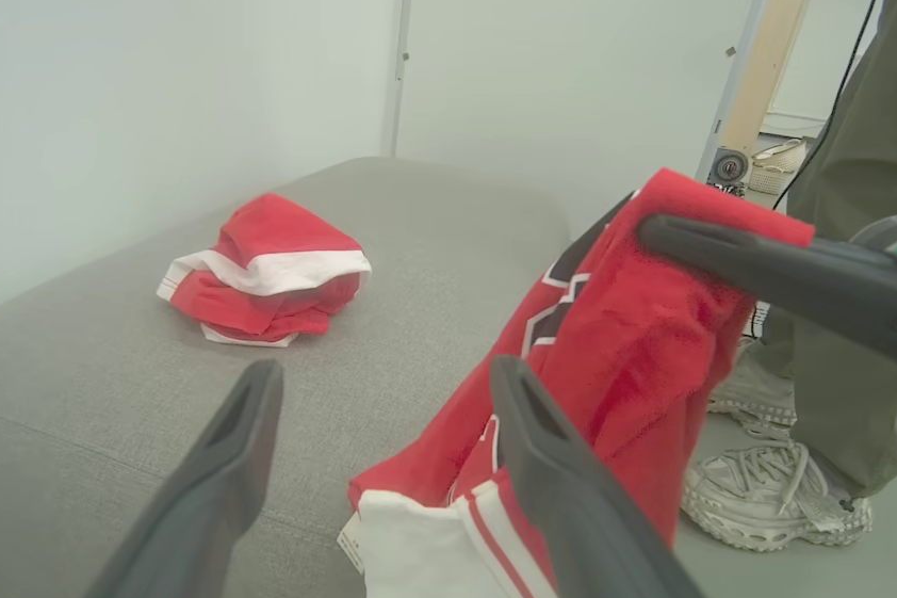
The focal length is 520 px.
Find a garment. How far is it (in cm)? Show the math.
Position in the image: (264, 286)
Edges: (214, 340), (314, 215)
Span in pixels = √((314 − 214)² + (340 − 215)²) = 160 px
Actual span ≈ 13.3 cm
Distance from the camera = focal length × actual span / span in pixels = 520 × 13.3 / 160 = 43.2 cm
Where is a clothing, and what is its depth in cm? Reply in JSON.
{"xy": [624, 325], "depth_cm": 16.6}
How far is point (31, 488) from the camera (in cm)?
36.3
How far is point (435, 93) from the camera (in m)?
1.548
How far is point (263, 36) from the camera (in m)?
0.952
